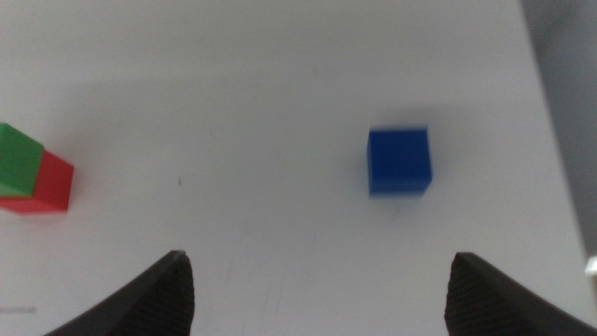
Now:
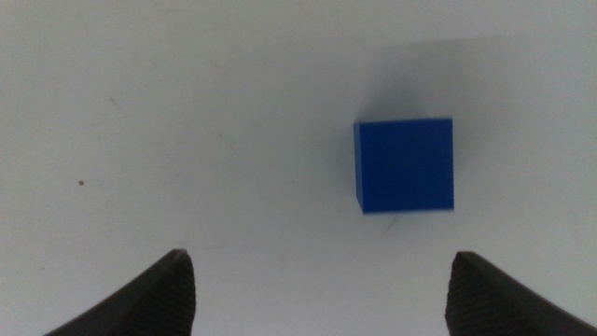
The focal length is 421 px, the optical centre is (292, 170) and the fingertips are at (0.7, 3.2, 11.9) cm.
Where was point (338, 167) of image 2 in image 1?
[357, 178]
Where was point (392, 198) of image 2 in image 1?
[391, 176]
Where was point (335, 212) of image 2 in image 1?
[354, 208]
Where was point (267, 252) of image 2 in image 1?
[304, 235]
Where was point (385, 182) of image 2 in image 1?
[386, 166]
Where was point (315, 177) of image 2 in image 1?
[340, 184]
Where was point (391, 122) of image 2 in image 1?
[389, 131]
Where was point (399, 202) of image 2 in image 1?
[396, 178]
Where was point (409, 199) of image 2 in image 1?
[402, 176]
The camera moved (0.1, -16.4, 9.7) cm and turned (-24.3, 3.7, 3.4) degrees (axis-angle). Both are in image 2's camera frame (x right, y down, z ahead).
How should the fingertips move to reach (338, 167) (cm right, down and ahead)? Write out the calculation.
Same point in image 1: (357, 178)
Lens distortion: small
With the camera's turn undone = (357, 178) rotated by (24.3, -3.7, -3.4) degrees = (328, -13)
Parallax in y = -13 − 167 = -180 px
Pixels from centre = -13 − 170 = -183 px
Depth = (focal length × move down − pixels from centre × move ahead) / parallax = (421 × (-16.4) − (-183) × 9.7) / (-180) = (-6904.4 − (-1775.1)) / (-180) = -5129.3 / (-180) = 28.5 cm
Right of the camera = (x − centre x) × depth / focal length = (338 − 292) × 28.5 / 421 = 3.1 cm
Down from the camera = (y − centre y) × depth / focal length = (167 − 170) × 28.5 / 421 = -0.2 cm
From the fingertips = (right, down, depth) − fingertips = (3.1, -0.2, 28.5) − (0.7, 3.2, 11.9) = (2.4, -3.4, 16.6) cm
Is that point where the fingertips would close? no
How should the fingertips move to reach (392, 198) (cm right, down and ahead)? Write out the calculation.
Same point in image 1: (391, 176)
Lens distortion: small
With the camera's turn undone = (391, 176) rotated by (24.3, -3.7, -3.4) degrees = (365, -17)
Parallax in y = -17 − 198 = -215 px
Pixels from centre = -17 − 170 = -187 px
Depth = (focal length × move down − pixels from centre × move ahead) / parallax = (421 × (-16.4) − (-187) × 9.7) / (-215) = (-6904.4 − (-1813.9)) / (-215) = -5090.5 / (-215) = 23.7 cm
Right of the camera = (x − centre x) × depth / focal length = (392 − 292) × 23.7 / 421 = 5.6 cm
Down from the camera = (y − centre y) × depth / focal length = (198 − 170) × 23.7 / 421 = 1.6 cm
From the fingertips = (right, down, depth) − fingertips = (5.6, 1.6, 23.7) − (0.7, 3.2, 11.9) = (4.9, -1.6, 11.8) cm
Is that point where the fingertips would close? no
